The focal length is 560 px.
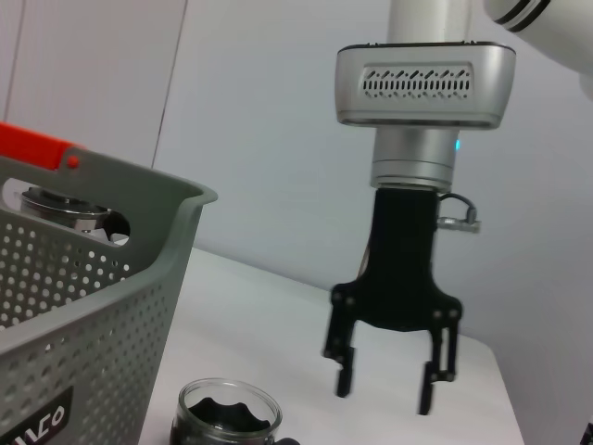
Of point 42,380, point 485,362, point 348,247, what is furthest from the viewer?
point 348,247

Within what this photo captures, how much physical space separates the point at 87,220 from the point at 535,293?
0.652 metres

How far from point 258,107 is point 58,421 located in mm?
715

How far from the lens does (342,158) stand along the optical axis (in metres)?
0.892

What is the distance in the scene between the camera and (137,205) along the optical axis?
0.405m

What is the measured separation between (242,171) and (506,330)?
485mm

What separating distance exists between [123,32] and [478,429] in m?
0.725

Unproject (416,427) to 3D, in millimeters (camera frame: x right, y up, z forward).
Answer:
(121, -195, 549)

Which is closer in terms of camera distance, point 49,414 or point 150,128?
point 49,414

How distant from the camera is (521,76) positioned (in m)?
0.822

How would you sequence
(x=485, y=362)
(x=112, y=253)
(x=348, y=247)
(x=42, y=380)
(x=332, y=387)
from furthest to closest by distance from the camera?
(x=348, y=247) > (x=485, y=362) > (x=332, y=387) > (x=112, y=253) > (x=42, y=380)

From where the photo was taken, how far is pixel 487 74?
0.322 metres

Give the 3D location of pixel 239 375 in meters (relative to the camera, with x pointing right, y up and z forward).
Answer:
(-0.051, -0.147, 0.557)

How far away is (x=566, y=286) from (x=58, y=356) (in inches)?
31.24

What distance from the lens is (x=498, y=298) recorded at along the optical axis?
87.0cm

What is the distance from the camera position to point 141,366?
13.36 inches

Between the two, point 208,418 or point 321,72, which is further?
point 321,72

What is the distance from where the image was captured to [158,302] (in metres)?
0.334

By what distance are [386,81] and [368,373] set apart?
1.290 ft

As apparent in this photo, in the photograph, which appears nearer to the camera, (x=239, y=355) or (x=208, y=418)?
(x=208, y=418)

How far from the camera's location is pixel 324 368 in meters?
0.622

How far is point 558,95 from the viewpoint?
815 millimetres

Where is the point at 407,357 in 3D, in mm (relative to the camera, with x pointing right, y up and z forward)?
(148, -167, 721)
